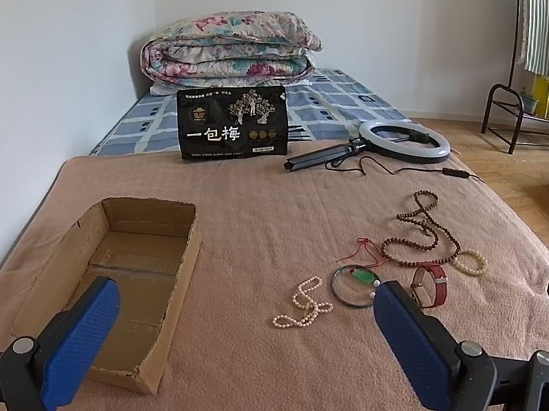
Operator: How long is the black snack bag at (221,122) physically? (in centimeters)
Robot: About 23.5cm, I think.
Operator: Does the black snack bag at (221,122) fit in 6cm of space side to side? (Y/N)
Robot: N.
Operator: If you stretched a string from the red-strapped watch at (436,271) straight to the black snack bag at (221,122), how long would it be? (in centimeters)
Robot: Straight line: 50.0cm.
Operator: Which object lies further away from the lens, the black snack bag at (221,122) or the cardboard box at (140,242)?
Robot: The black snack bag, it's more distant.
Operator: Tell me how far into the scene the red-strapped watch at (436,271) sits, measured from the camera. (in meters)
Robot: Depth: 0.307m.
